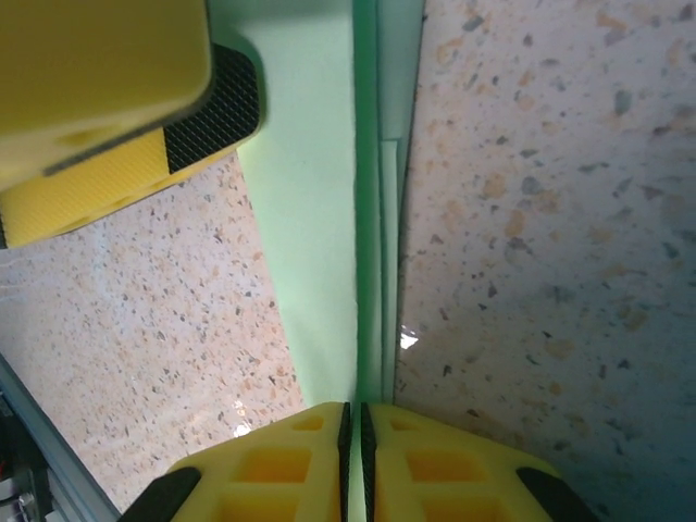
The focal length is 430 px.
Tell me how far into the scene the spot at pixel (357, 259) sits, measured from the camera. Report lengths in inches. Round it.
Roughly 3 in.
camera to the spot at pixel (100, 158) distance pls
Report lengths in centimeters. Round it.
Roughly 9 cm.
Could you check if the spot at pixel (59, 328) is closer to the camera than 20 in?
Yes.
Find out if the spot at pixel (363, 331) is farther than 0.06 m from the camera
Yes.
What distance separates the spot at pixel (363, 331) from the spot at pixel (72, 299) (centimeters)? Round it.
Roughly 20 cm.
